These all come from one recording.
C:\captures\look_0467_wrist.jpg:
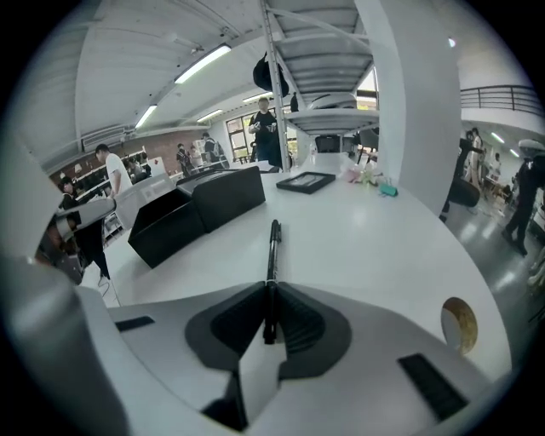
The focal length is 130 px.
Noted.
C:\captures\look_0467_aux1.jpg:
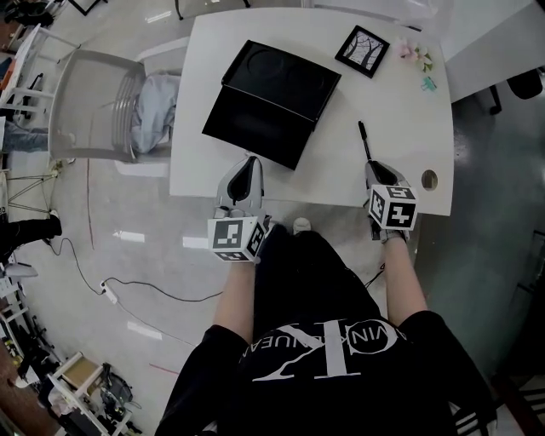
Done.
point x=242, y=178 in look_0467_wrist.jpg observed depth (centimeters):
23.7
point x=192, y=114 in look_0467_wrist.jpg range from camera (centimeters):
343.2
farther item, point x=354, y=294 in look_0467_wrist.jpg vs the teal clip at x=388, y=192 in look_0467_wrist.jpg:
teal clip at x=388, y=192 in look_0467_wrist.jpg
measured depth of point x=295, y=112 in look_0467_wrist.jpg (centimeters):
51.6
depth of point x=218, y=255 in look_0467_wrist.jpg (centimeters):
16.9
